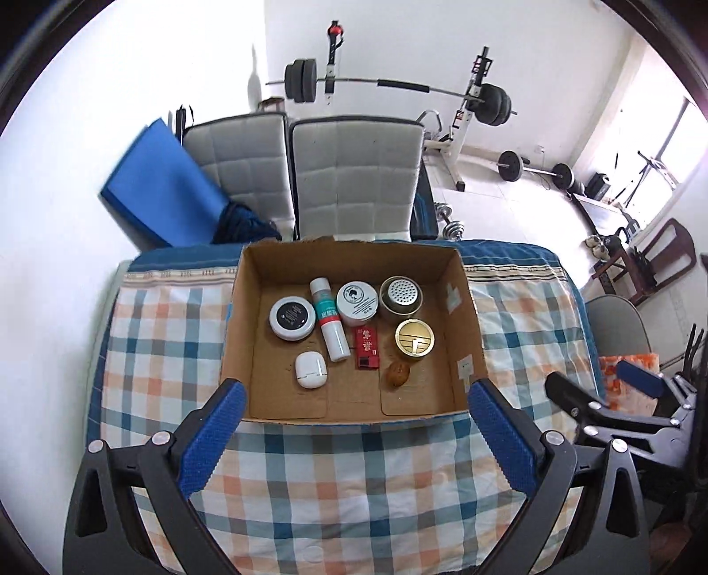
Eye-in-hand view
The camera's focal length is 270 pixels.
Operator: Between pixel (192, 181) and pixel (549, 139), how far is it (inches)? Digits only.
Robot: 113.6
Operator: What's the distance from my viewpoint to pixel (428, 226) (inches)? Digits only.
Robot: 57.0
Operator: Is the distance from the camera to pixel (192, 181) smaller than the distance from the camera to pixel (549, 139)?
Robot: Yes
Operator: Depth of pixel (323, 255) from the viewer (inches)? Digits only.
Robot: 16.6
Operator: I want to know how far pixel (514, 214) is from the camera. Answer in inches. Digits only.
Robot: 68.9
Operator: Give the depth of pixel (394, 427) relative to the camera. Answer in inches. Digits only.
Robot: 15.1
